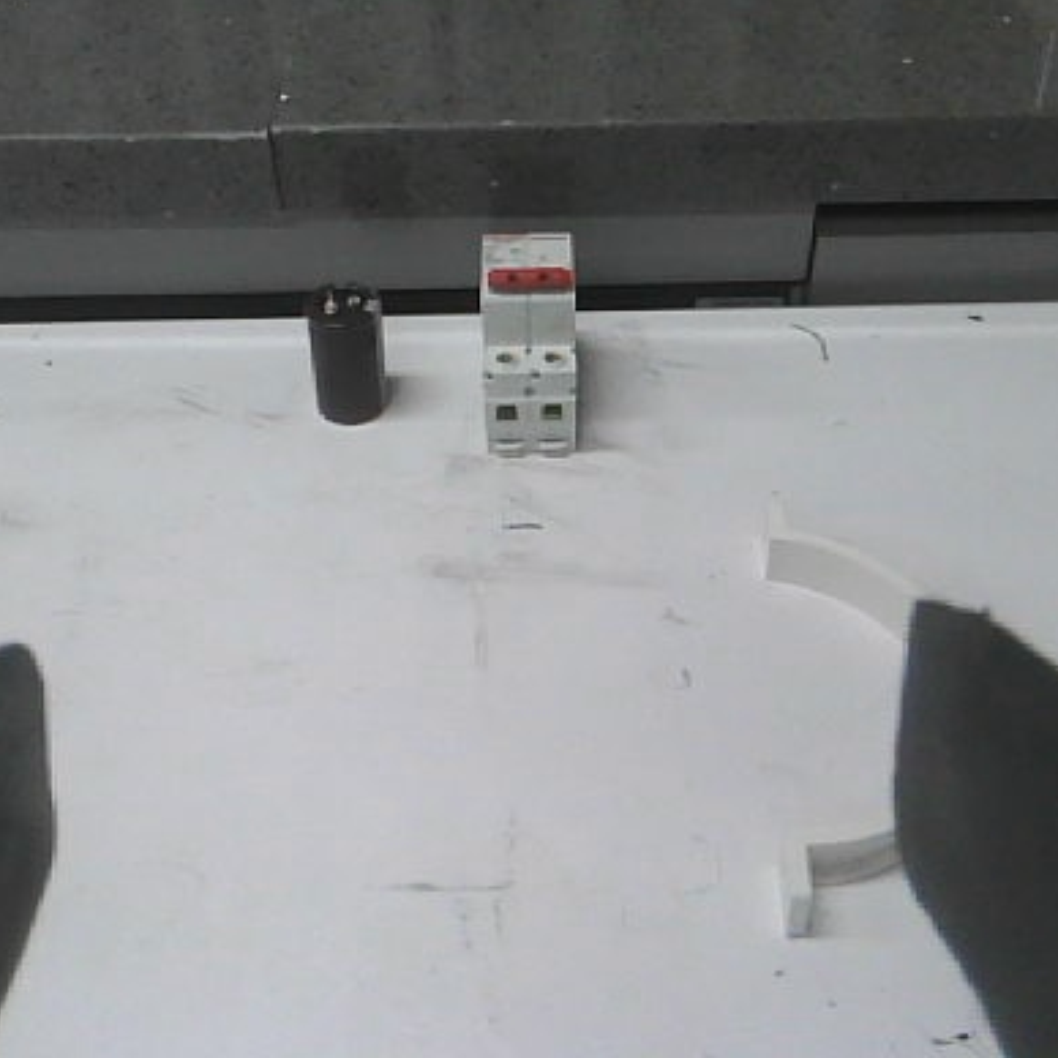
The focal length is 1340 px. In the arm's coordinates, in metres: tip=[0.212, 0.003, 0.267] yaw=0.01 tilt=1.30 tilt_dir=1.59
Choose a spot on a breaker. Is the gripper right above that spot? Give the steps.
Breaker: pixel (524, 287)
Spot straight below the gripper: below the image
Gap right in the image ~ 0.011 m
Gap up in the image ~ 0.342 m
Image right, in the arm's axes = (cos(yaw), sin(yaw)) = (cos(0.01), sin(0.01)) = (1.000, 0.010)
Image up, in the arm's axes = (-sin(yaw), cos(yaw)) = (-0.010, 1.000)
Move = gap right * image right + gap up * image up = 0.011 * (1.000, 0.010) + 0.342 * (-0.010, 1.000) = (0.008, 0.342) m
Target = tip + move = (0.212, 0.003) + (0.008, 0.342) = (0.220, 0.345) m
Distance to move = sqrt(0.008**2 + 0.342**2) = 0.342 m
Lined up (within 0.02 m)? 0.342 >= 0.02, so no
